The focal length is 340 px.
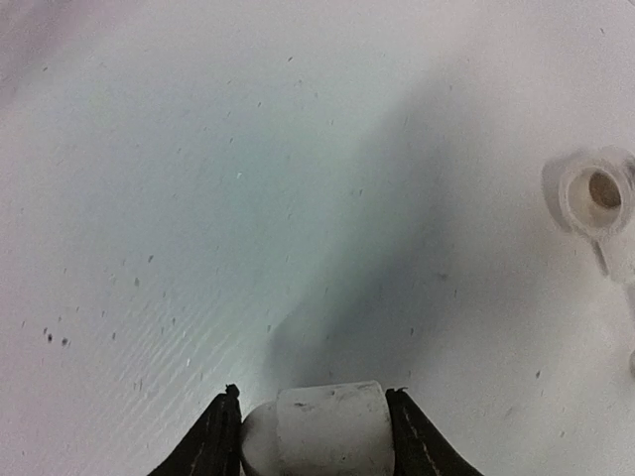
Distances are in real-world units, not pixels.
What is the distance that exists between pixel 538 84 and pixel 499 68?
24 millimetres

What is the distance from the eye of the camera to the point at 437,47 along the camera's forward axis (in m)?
0.153

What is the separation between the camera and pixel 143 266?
138 millimetres

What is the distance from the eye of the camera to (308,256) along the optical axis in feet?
0.440

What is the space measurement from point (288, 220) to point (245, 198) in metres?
0.021

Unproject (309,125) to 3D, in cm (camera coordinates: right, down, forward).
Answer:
(-0.1, -5.0, 14.6)

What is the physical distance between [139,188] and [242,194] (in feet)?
0.172

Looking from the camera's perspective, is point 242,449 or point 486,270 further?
point 486,270

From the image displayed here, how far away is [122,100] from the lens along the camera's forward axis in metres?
0.160

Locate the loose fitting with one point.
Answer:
(598, 192)

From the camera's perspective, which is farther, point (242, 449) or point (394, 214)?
point (394, 214)

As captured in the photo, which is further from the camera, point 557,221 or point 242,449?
point 557,221

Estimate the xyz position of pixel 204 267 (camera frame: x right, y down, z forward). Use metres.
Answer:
(-0.043, 0.012, 0.136)

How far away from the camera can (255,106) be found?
0.495ft

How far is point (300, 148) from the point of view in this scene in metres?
0.144

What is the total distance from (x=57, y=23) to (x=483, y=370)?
371 millimetres

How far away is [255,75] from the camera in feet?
0.509

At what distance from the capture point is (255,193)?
141mm
